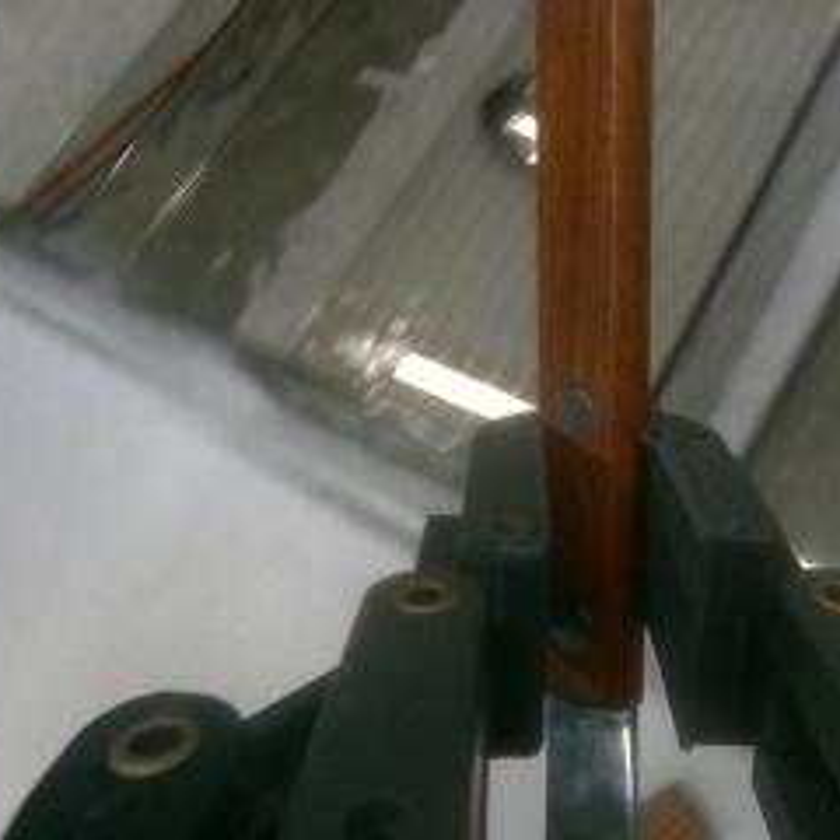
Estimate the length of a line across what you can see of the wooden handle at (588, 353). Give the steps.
Physical size: about 1.3 cm
Endpoints: (540, 353), (645, 353)
Size in pixels = 645 - 540 = 105 px
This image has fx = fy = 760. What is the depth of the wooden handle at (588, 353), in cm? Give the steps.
Depth = focal length * physical size / size in pixels = 760 * 1.3 / 105 = 9.4 cm
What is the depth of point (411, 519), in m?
0.247
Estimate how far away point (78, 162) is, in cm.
34.9
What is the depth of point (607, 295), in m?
0.087
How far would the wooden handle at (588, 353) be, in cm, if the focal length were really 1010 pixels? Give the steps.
Depth = focal length * physical size / size in pixels = 1010 * 1.3 / 105 = 12.5 cm
